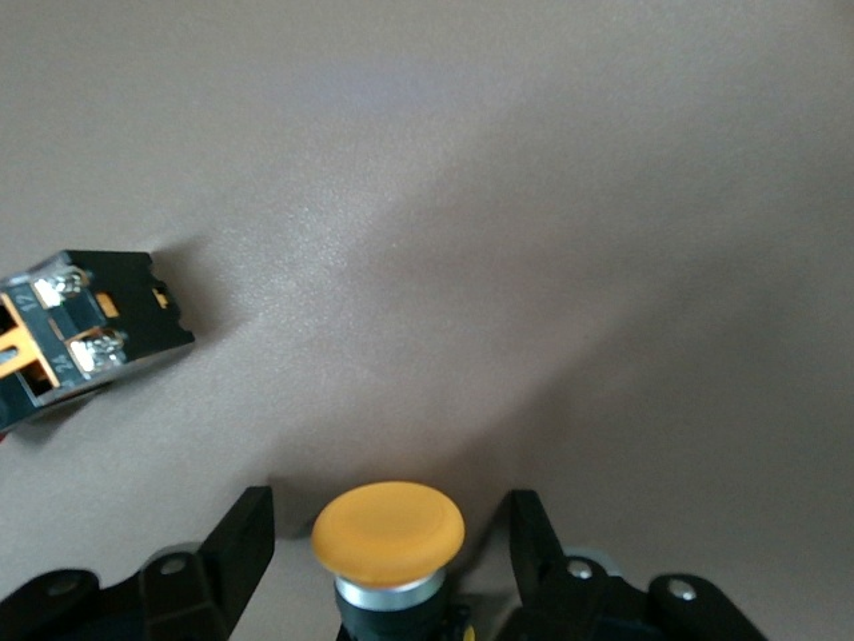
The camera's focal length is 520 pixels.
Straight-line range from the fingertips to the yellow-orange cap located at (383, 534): 0.037 meters.
